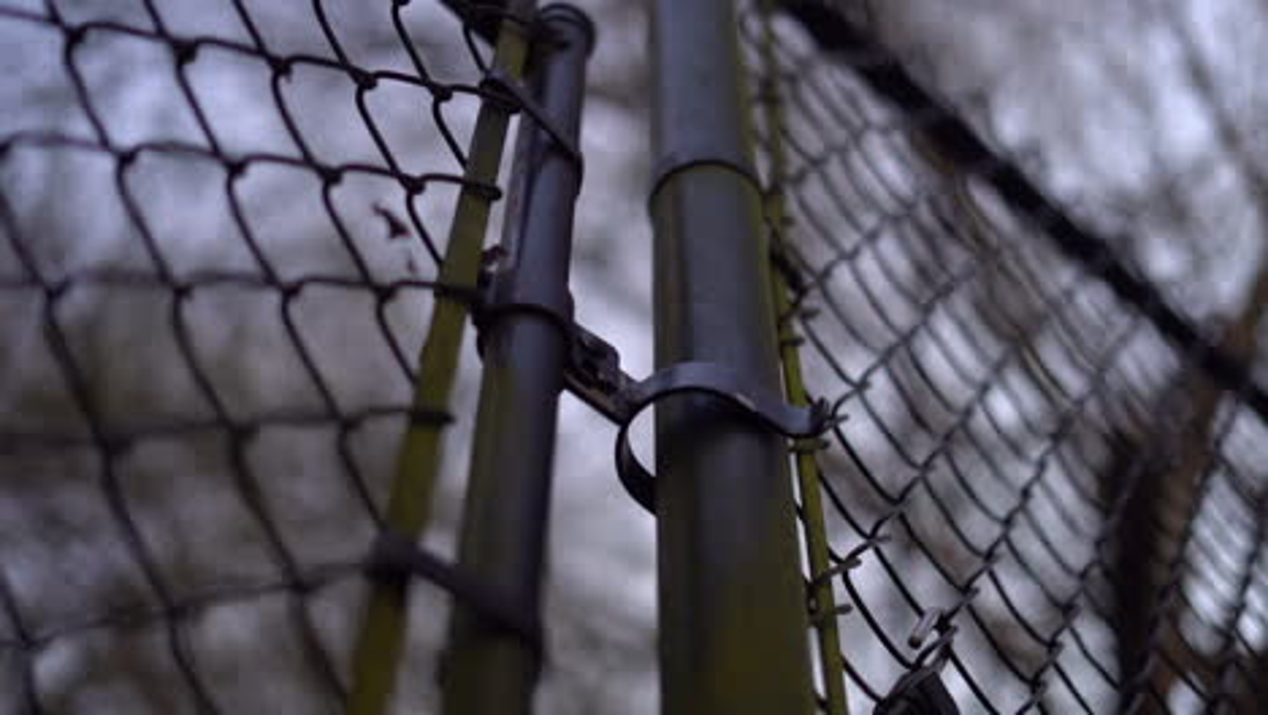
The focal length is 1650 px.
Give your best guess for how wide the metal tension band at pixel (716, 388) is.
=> about 8.8cm
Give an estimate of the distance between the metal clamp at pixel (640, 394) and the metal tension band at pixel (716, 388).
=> about 3.6cm
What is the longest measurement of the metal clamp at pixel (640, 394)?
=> about 15.6cm
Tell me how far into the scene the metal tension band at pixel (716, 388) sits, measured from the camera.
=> about 68.9cm
